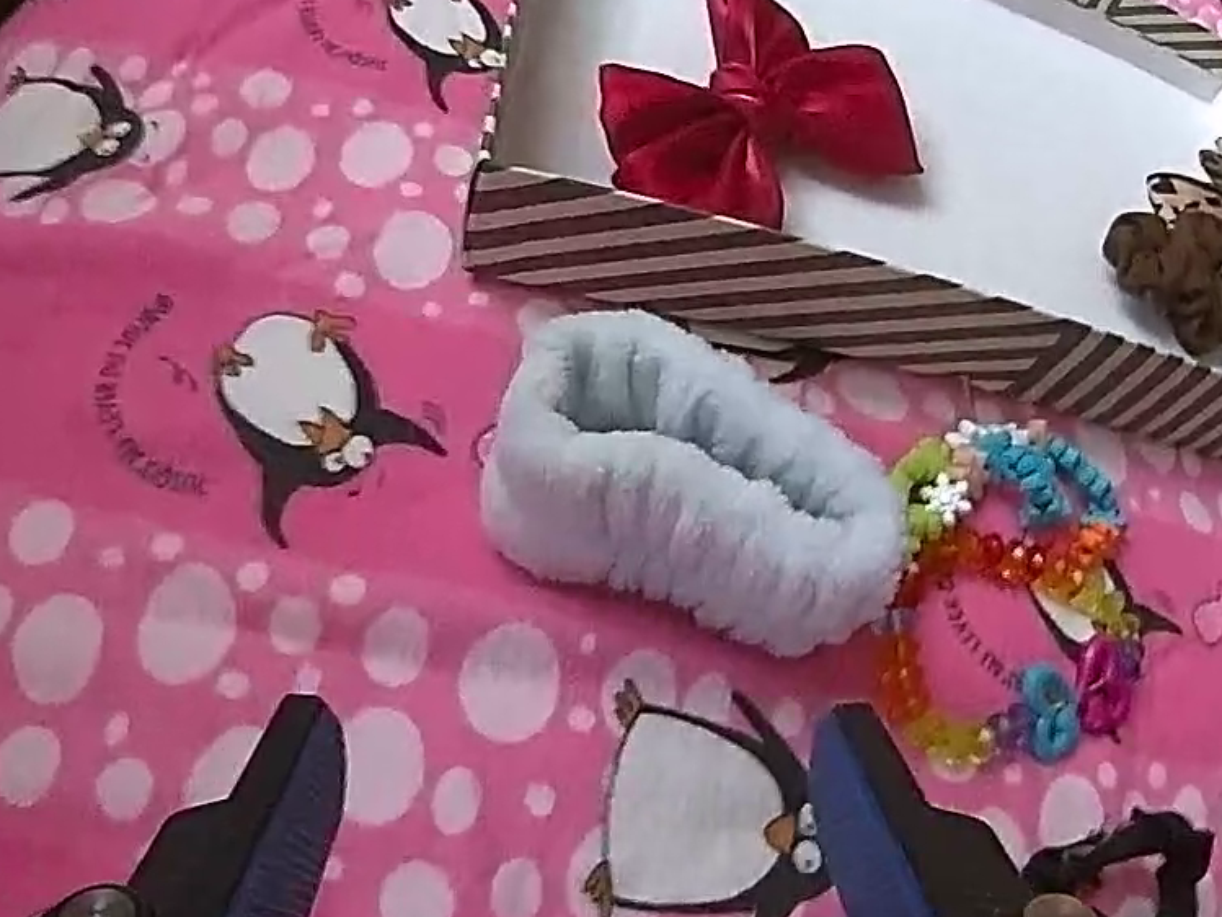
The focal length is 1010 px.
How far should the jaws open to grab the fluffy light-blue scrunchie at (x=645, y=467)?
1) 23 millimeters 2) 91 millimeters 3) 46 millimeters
3
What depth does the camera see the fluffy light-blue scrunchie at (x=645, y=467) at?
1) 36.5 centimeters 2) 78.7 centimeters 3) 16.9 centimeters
3
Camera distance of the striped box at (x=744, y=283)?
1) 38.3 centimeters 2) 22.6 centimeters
2
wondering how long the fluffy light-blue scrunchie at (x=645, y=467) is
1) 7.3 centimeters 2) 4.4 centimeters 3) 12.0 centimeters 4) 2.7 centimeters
1
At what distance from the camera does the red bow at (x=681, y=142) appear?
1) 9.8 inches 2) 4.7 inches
1
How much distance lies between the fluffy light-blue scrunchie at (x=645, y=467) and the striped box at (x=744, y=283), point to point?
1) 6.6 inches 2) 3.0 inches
2
